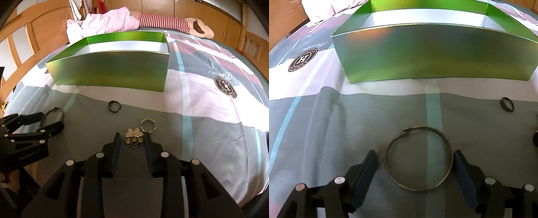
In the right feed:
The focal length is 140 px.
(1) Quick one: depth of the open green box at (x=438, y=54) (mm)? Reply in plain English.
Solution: The open green box at (x=438, y=54) has a depth from the camera of 145 millimeters.
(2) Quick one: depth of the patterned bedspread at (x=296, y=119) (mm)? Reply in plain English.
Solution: The patterned bedspread at (x=296, y=119) has a depth from the camera of 155 millimeters.
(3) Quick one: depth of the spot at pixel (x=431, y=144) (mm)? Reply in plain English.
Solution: The spot at pixel (x=431, y=144) has a depth from the camera of 124 millimeters.
